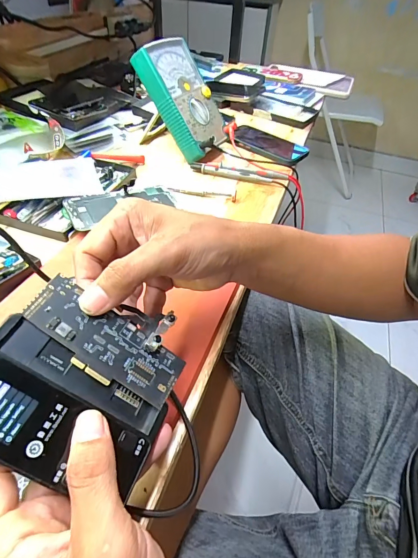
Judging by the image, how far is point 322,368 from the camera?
0.39 m

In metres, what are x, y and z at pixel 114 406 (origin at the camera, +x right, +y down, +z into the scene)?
(-0.055, 0.074, 0.191)

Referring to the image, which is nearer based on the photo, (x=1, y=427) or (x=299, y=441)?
(x=1, y=427)

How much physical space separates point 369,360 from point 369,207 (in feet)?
5.72

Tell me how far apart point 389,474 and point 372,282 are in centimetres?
20.2

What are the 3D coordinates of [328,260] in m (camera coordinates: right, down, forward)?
(0.103, -0.016, 0.284)

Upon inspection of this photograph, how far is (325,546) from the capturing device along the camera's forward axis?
0.35 m

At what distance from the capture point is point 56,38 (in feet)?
2.39

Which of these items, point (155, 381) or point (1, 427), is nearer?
point (1, 427)

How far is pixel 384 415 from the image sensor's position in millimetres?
384

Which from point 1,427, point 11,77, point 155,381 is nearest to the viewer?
point 1,427

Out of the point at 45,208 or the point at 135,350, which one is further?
the point at 45,208

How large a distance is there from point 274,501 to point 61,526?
0.83 meters

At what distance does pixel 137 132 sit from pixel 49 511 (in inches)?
24.56

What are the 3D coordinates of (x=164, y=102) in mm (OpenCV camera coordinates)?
(-67, -264, 494)

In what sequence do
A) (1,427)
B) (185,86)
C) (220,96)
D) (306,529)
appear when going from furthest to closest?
(220,96) > (185,86) > (306,529) > (1,427)

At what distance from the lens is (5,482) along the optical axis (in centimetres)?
15.7

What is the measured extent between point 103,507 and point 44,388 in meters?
0.07

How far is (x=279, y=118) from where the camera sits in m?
0.70

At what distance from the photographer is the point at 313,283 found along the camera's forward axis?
0.28 metres

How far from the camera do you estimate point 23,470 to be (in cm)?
15.7

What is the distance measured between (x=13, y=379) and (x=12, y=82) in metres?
0.64

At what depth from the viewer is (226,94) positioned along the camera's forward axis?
737 mm
